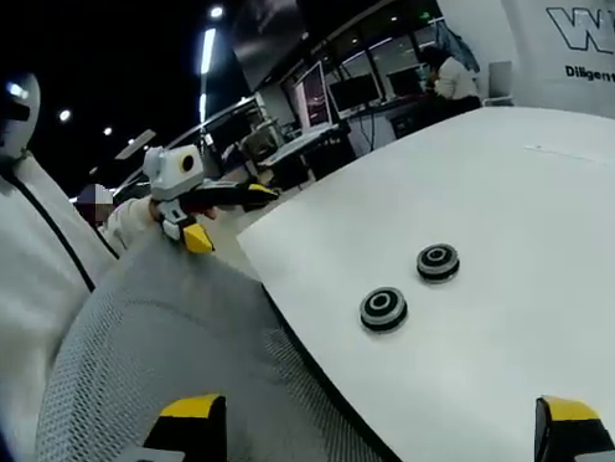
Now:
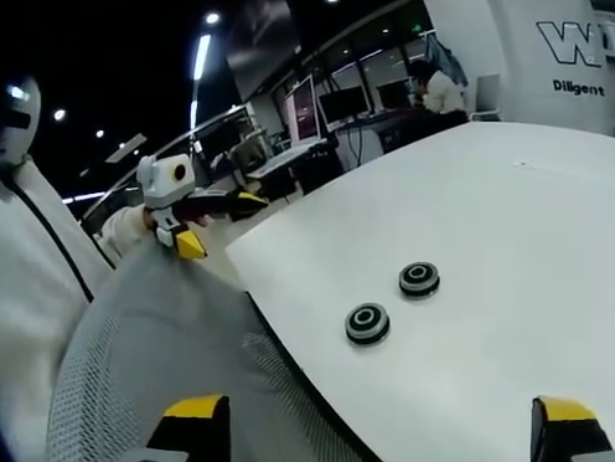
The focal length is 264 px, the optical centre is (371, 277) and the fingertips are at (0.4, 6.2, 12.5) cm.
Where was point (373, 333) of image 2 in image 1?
[390, 319]
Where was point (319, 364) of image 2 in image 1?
[332, 352]
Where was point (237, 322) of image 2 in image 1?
[248, 311]
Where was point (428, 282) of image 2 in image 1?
[447, 265]
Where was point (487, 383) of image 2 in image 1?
[504, 371]
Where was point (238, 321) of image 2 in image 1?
[249, 309]
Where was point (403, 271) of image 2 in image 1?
[421, 253]
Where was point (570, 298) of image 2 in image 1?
[588, 284]
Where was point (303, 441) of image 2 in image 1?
[314, 433]
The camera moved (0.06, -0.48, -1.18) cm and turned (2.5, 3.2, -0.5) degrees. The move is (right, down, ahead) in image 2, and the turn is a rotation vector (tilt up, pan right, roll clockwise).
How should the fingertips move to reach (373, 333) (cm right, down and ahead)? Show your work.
Match in image 1: (390, 319)
Lens distortion: small
Without the rotation = (390, 319) rotated by (-2.5, -3.2, 0.5) degrees = (375, 331)
Parallax in x = 375 - 373 = 2 px, too small to triangulate
Depth ~ 23.7 cm
Right of the camera = (x - centre x) * depth / focal length = (373 - 371) * 23.7 / 264 = 0.2 cm
Down from the camera = (y - centre y) * depth / focal length = (333 - 277) * 23.7 / 264 = 5.0 cm
From the fingertips = (right, down, depth) - fingertips = (0.2, 5.0, 23.7) - (0.4, 6.2, 12.5) = (-0.2, -1.2, 11.2) cm
Between the fingers? no
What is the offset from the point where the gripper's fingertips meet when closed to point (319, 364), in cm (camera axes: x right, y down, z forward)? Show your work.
Match in image 1: (332, 352)
Lens distortion: small
Without the rotation = (332, 352) rotated by (-2.5, -3.2, 0.5) degrees = (315, 365)
Parallax in x = 315 - 319 = -4 px, too small to triangulate
Depth ~ 24.6 cm
Right of the camera ~ -5.2 cm
Down from the camera ~ 8.5 cm
From the fingertips = (right, down, depth) - fingertips = (-5.2, 8.5, 24.6) - (0.4, 6.2, 12.5) = (-5.6, 2.3, 12.1) cm
Between the fingers? no
